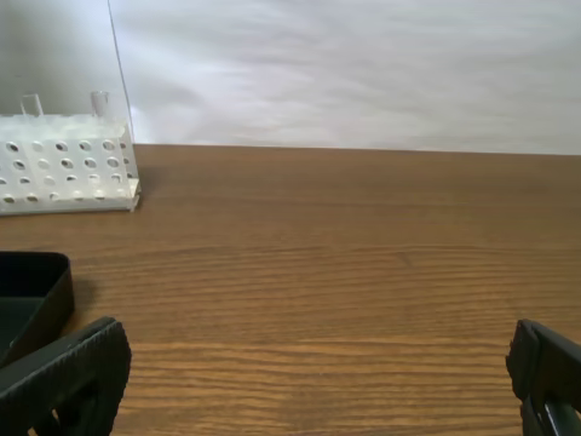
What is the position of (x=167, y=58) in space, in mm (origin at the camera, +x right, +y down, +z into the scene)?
(-168, -220, 560)

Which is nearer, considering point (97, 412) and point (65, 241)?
point (97, 412)

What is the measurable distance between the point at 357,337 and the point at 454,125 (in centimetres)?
43.8

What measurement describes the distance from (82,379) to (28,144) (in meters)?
0.409

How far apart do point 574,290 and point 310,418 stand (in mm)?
293

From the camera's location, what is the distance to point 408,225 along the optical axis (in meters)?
0.453

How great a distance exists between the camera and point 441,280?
37.6 centimetres

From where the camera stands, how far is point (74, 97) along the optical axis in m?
0.588

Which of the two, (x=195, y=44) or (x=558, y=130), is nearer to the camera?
(x=195, y=44)

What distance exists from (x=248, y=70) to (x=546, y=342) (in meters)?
0.556

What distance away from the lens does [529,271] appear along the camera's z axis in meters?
0.389

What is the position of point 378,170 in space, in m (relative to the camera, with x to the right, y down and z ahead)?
(0.129, -0.070, 0.571)

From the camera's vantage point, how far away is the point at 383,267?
0.390 metres

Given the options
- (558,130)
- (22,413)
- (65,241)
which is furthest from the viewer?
(558,130)

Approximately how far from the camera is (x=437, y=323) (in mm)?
328

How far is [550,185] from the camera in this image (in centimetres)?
54.9

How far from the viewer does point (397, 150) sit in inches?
24.97
